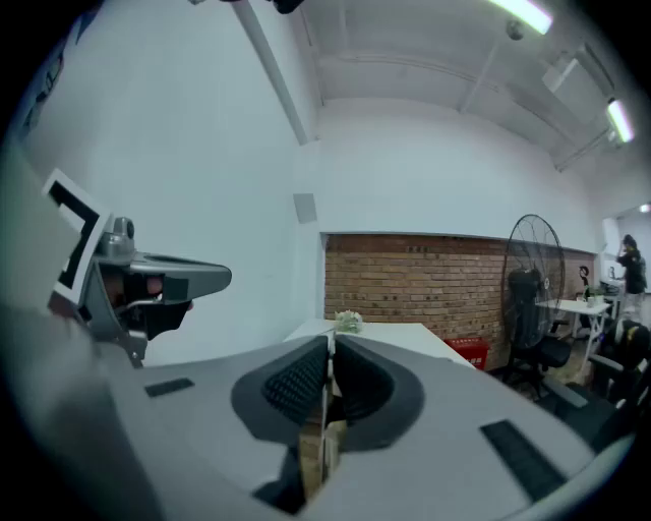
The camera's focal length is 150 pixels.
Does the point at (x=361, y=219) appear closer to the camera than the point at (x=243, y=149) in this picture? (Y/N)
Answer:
N.
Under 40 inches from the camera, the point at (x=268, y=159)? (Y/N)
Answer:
Y.
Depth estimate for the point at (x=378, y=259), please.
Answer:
48.9 inches.
